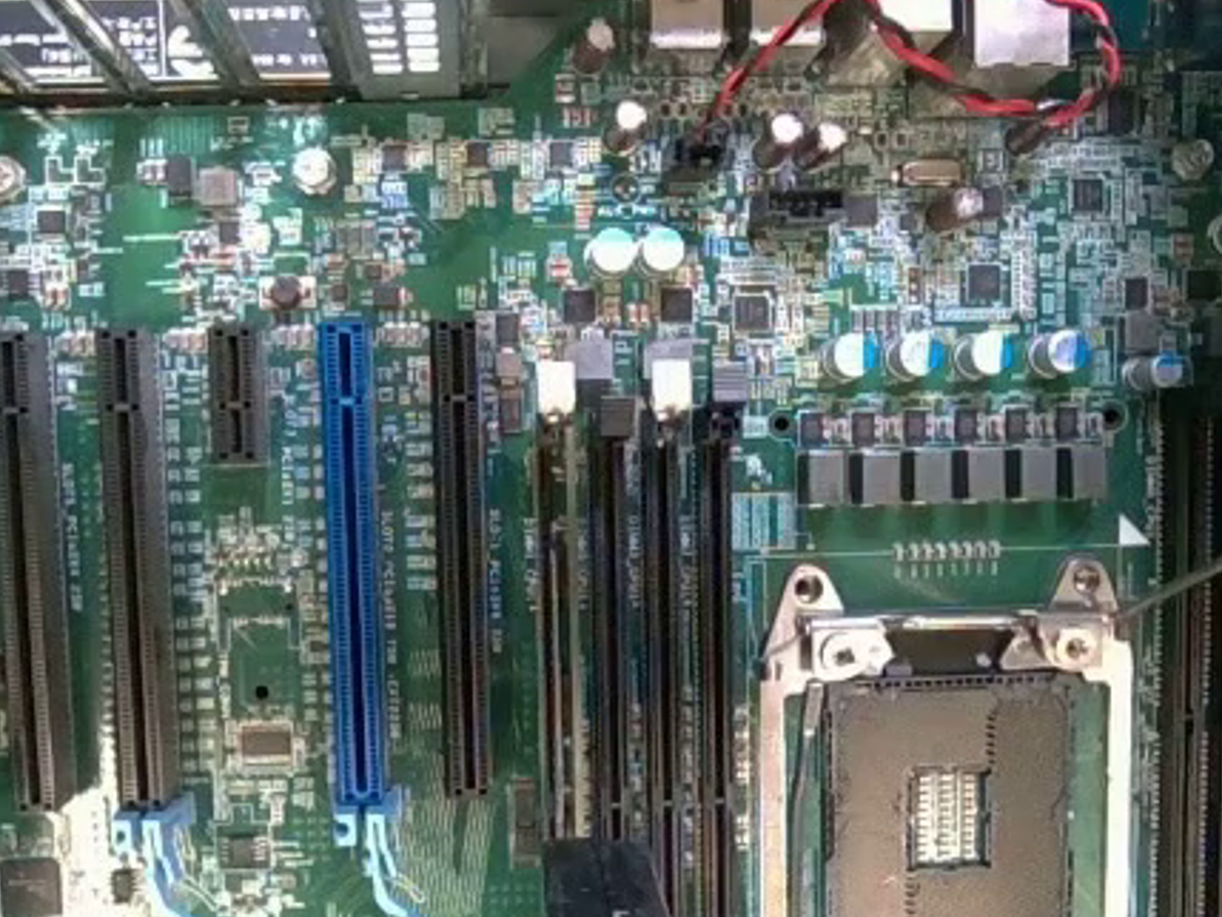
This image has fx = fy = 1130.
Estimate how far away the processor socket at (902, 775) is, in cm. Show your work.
Real size ≈ 7.8 cm
Edge pixels: (756, 780), (1132, 768)
Apparent size = √((1132 − 756)² + (780 − 768)²) = 376 px
Distance = focal length × real size / apparent size = 1130 × 7.8 / 376 = 23.4 cm
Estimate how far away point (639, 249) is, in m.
0.210
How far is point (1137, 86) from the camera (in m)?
0.218
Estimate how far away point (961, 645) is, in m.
0.223
